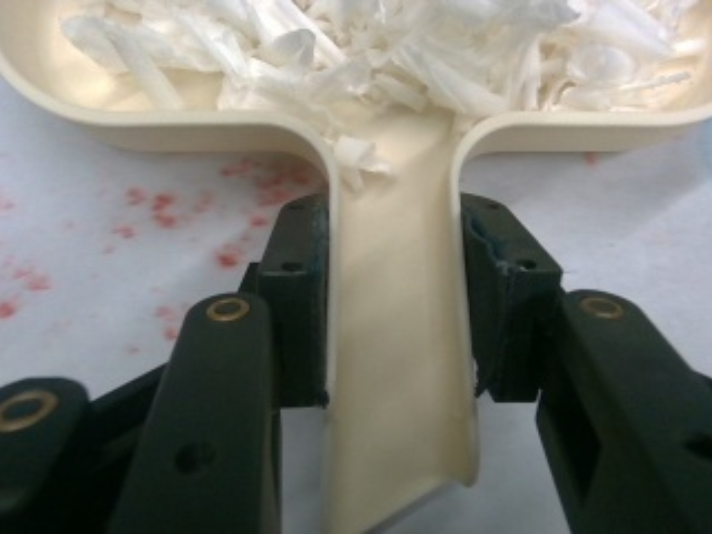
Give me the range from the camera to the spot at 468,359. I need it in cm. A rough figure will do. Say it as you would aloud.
Nine centimetres.
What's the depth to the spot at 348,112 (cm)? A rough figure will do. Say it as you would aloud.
Eleven centimetres.
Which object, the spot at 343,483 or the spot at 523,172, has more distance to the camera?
The spot at 523,172.
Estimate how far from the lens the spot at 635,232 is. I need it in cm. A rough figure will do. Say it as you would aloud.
Twelve centimetres.
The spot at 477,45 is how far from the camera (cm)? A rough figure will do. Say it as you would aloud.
Ten centimetres.
